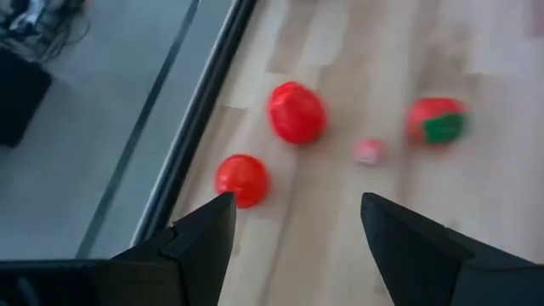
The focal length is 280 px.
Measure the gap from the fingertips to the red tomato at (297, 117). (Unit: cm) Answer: 16.2 cm
